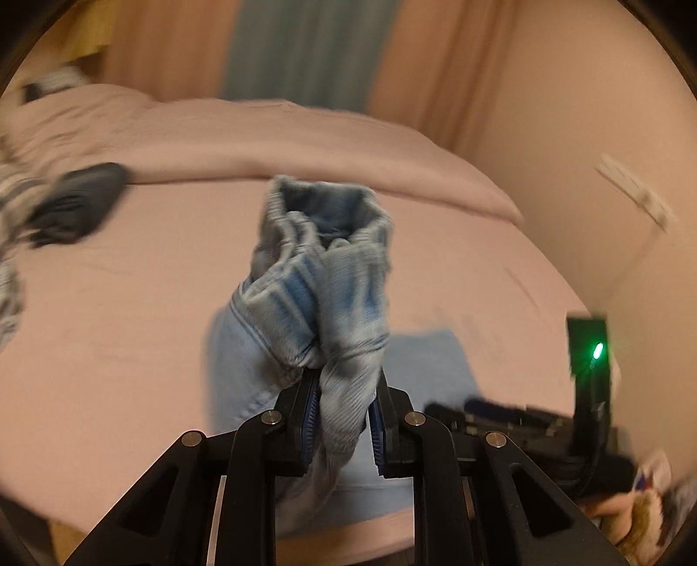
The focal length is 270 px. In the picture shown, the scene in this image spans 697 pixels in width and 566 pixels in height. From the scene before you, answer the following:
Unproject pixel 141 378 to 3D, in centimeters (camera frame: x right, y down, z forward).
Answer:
(-21.2, 8.8, 20.7)

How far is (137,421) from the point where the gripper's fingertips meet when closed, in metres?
0.22

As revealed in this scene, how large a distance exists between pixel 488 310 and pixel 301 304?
1.357 feet

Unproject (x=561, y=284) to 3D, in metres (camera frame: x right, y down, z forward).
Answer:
(0.617, -0.024, 0.605)

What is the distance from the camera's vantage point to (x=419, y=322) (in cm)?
36.2

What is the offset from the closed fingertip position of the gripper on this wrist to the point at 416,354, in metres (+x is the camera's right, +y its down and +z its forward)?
(0.082, 0.039, 0.181)

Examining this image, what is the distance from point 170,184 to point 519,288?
824mm

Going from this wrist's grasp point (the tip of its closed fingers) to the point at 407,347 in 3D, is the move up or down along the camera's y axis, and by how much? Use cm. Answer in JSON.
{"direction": "down", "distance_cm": 3.1}

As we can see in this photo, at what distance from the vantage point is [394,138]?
956 millimetres

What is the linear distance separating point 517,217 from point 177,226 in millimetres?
1016

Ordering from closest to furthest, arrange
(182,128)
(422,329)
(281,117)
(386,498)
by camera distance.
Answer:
(386,498), (422,329), (182,128), (281,117)

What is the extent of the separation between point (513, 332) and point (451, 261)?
7.35 inches

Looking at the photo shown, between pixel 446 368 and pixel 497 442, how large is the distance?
260mm

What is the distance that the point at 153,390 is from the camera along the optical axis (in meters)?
0.20

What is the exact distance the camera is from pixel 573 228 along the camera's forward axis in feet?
2.44

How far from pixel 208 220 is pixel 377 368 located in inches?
17.56

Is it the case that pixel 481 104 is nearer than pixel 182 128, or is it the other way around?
pixel 182 128

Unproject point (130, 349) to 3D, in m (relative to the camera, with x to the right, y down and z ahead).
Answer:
(-0.240, 0.063, 0.222)

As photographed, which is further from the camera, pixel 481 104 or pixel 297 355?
pixel 481 104

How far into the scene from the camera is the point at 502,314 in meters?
0.42

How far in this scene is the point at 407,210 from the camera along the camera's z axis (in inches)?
24.78

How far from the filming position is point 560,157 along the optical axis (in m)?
0.72

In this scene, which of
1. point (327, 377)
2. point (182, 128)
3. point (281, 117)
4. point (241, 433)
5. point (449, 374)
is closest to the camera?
point (241, 433)

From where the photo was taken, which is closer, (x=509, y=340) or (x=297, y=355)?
(x=297, y=355)

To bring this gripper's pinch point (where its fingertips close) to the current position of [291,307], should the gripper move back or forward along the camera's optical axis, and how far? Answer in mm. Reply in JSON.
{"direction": "back", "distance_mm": 32}

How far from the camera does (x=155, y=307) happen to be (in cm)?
27.1

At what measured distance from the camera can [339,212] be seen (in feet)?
0.39
